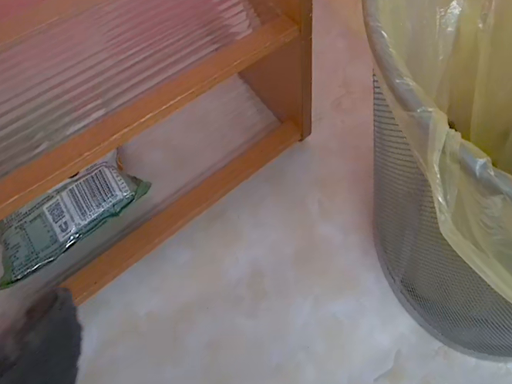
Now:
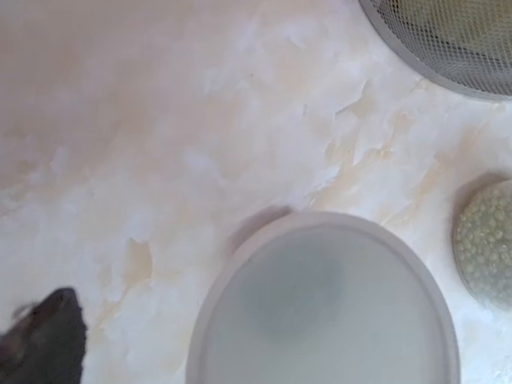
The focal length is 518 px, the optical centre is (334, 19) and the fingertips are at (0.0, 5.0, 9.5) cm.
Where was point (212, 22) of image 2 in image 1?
[278, 304]
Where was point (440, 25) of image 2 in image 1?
[446, 298]
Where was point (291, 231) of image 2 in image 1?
out of view
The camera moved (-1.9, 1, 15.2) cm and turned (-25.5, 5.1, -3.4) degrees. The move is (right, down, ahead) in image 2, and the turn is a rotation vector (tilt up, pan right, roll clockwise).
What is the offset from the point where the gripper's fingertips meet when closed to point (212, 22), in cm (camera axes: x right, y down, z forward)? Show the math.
In image 1: (278, 304)
Lens distortion: small, but non-square pixels can throw off triangulation
Depth by eye: about 30.3 cm
Right of the camera = (x - centre x) * depth / focal length = (212 - 334) * 30.3 / 518 = -7.1 cm
Down from the camera = (y - centre y) * depth / focal length = (22 - 19) * 30.3 / 518 = 0.2 cm
Offset = (right, down, depth) - fingertips = (-7.1, 0.2, 30.3) - (0.0, 5.0, 9.5) = (-7.1, -4.8, 20.8) cm
Between the fingers? no
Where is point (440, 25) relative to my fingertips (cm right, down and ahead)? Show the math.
In image 1: (446, 298)
Lens distortion: small
With the camera's turn undone = (446, 298) rotated by (25.5, -5.1, 3.4) degrees = (379, 47)
Disparity in x = 379 - 440 = -61 px
Pixels from centre = 379 - 334 = 45 px
Depth = (focal length * move right - pixels from centre * move ahead) / disparity = (518 * (-1.9) - 45 * 15.2) / (-61) = (-984.2 - 684) / (-61) = -1668.2 / (-61) = 27.3 cm
Right of the camera = (x - centre x) * depth / focal length = (440 - 334) * 27.3 / 518 = 5.6 cm
Down from the camera = (y - centre y) * depth / focal length = (25 - 19) * 27.3 / 518 = 0.3 cm
Offset = (right, down, depth) - fingertips = (5.6, 0.3, 27.3) - (0.0, 5.0, 9.5) = (5.6, -4.7, 17.8) cm
Between the fingers? no
